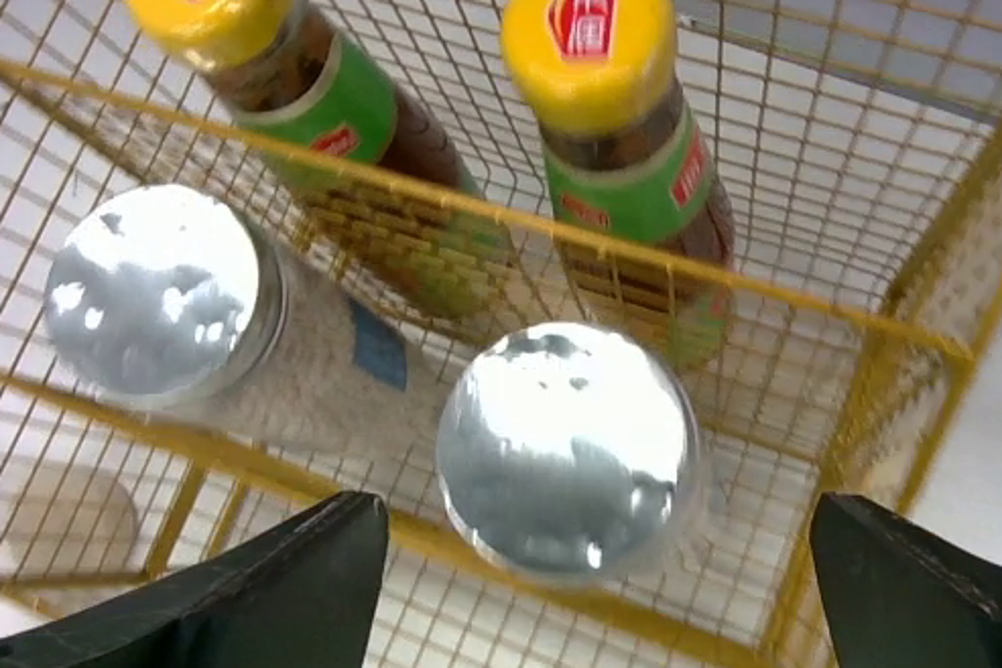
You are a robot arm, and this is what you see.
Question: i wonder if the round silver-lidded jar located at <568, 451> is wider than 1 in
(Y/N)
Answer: Y

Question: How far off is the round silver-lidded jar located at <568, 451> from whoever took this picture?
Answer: ~6.8 in

